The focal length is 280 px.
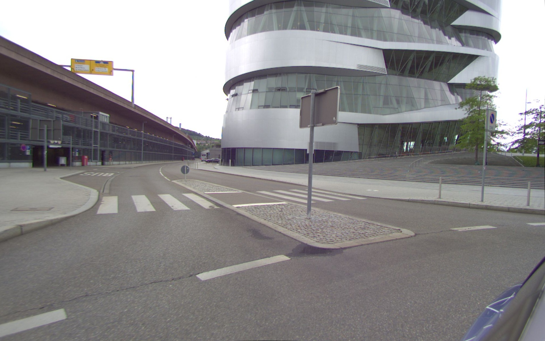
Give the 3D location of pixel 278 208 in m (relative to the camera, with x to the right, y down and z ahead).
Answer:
(0.31, 1.28, 9.04)

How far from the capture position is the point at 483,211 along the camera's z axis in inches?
379

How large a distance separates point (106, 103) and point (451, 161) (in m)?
60.8

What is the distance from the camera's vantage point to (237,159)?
61185mm

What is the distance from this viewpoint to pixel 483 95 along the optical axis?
41.2 meters

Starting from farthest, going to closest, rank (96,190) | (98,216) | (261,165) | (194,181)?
(261,165), (194,181), (96,190), (98,216)

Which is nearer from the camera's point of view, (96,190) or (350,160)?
(96,190)

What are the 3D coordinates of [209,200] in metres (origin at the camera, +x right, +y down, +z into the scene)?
(-2.18, 1.18, 10.36)

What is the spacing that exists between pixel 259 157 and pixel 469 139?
35.7m

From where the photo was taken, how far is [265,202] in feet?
33.4

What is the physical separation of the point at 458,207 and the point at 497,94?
3954cm

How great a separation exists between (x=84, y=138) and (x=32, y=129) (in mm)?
16456

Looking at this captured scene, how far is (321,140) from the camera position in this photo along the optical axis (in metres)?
56.5

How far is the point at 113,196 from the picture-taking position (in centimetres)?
1089

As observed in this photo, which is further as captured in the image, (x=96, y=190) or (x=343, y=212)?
(x=96, y=190)

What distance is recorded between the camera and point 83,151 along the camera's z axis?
41.6 metres

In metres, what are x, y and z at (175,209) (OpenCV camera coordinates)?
(-2.78, 1.21, 8.41)

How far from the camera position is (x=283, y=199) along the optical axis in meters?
11.0

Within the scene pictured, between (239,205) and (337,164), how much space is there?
39.2m

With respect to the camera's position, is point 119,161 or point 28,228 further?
point 119,161

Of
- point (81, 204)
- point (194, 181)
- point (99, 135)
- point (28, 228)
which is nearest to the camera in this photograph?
point (28, 228)

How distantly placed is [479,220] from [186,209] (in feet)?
28.1

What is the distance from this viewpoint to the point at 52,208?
311 inches
